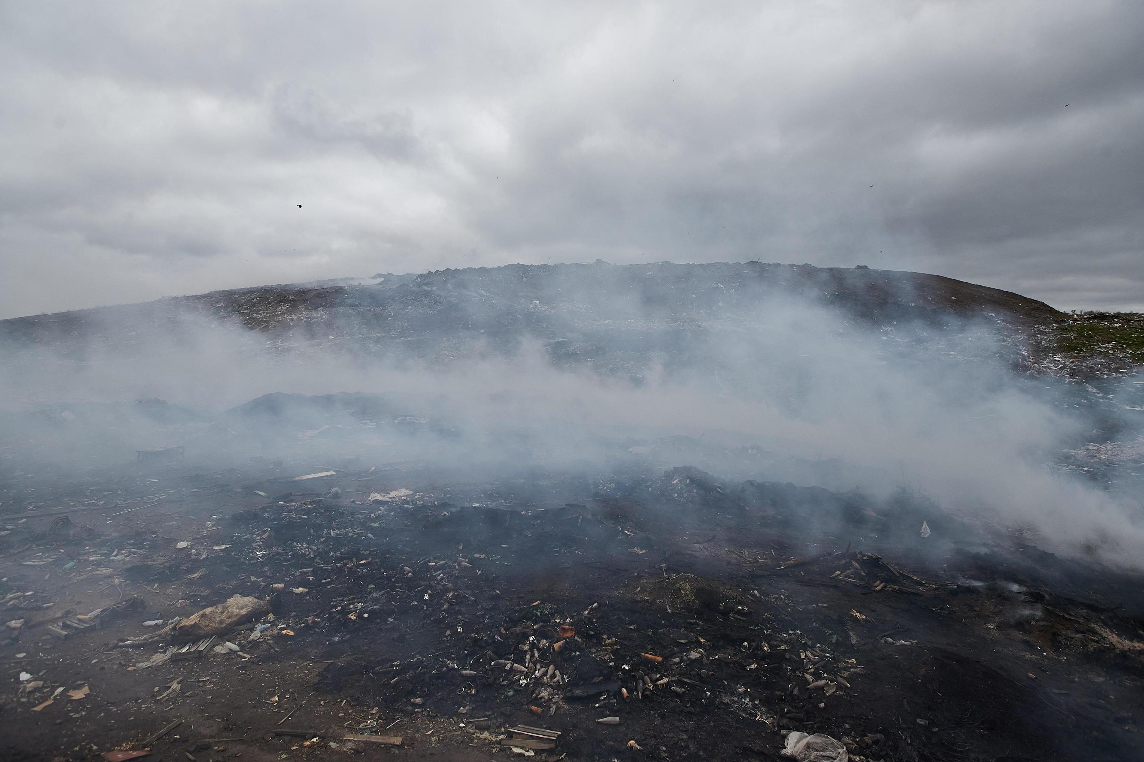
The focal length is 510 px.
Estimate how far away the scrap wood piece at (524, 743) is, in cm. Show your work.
Opposite edges: (500, 741), (554, 746)
Real size ≈ 38.2 cm
Size in pixels = sqrt((554 - 500)^2 + (746 - 741)^2) = 54 px
Distance = focal length * real size / size in pixels = 510 * 38.2 / 54 = 360.8 cm
